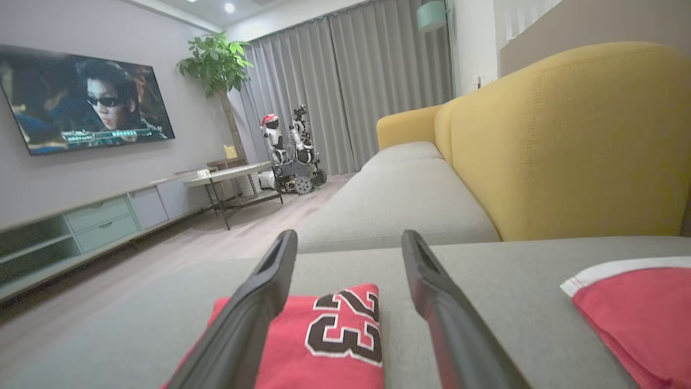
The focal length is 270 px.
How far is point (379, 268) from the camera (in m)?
0.438
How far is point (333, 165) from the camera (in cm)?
396.7
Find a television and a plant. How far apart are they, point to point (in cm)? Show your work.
Television: pixel (85, 100), depth ~ 199.1 cm
Plant: pixel (217, 64), depth ~ 301.5 cm
Difference across the image ~ 101.6 cm
Depth difference = 301.5 - 199.1 = 102.4 cm
Total distance = sqrt(difference across the image**2 + depth difference**2) = sqrt(101.6**2 + 102.4**2) = 144.3 cm
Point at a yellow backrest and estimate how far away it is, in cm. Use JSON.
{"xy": [564, 141], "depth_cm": 47.8}
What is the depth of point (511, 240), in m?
0.616
